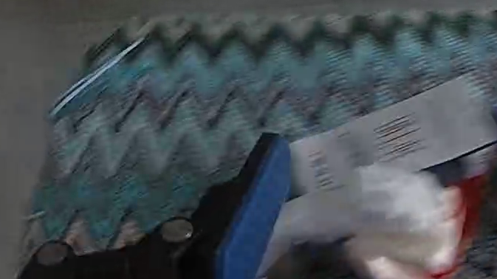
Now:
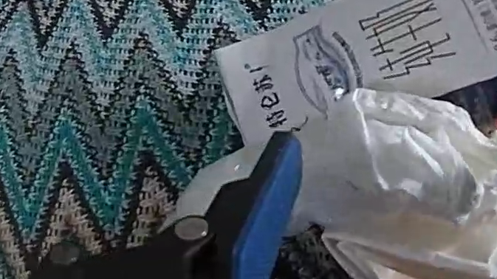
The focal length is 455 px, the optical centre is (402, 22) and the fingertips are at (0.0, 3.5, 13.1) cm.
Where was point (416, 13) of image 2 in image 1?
[407, 125]
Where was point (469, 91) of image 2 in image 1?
[436, 168]
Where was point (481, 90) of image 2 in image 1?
[444, 167]
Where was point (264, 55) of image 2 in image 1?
[319, 146]
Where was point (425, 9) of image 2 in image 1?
[412, 123]
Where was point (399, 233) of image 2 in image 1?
[386, 242]
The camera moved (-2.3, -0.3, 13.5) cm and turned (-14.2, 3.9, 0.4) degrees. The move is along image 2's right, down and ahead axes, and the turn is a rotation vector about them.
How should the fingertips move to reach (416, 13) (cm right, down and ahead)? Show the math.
In image 1: (407, 125)
Lens distortion: small
Without the rotation = (407, 125) rotated by (14.2, -3.9, -0.4) degrees = (376, 11)
Shift in x = 376 - 416 = -40 px
Pixels from centre = 376 - 402 = -26 px
Depth = (focal length · move right - pixels from centre · move ahead) / shift = (455 · (-2.3) - (-26) · 13.5) / (-40) = (-1046.5 - (-351)) / (-40) = -695.5 / (-40) = 17.4 cm
Right of the camera = (x - centre x) · depth / focal length = (416 - 402) · 17.4 / 455 = 0.5 cm
Down from the camera = (y - centre y) · depth / focal length = (13 - 22) · 17.4 / 455 = -0.3 cm
From the fingertips = (right, down, depth) - fingertips = (0.5, -0.3, 17.4) - (0.0, 3.5, 13.1) = (0.5, -3.8, 4.3) cm
If I closed now, would that point be between the fingertips? no
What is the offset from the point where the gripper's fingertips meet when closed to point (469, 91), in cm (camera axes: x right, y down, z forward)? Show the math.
In image 1: (436, 168)
Lens distortion: small
Without the rotation = (436, 168) rotated by (14.2, -3.9, -0.4) degrees = (405, 50)
Shift in x = 405 - 469 = -64 px
Pixels from centre = 405 - 402 = 3 px
Depth = (focal length · move right - pixels from centre · move ahead) / shift = (455 · (-2.3) - 3 · 13.5) / (-64) = (-1046.5 - 40.5) / (-64) = -1087 / (-64) = 17.0 cm
Right of the camera = (x - centre x) · depth / focal length = (469 - 402) · 17.0 / 455 = 2.5 cm
Down from the camera = (y - centre y) · depth / focal length = (91 - 22) · 17.0 / 455 = 2.6 cm
From the fingertips = (right, down, depth) - fingertips = (2.5, 2.6, 17.0) - (0.0, 3.5, 13.1) = (2.5, -0.9, 3.9) cm
If I closed now, would that point be between the fingertips? no
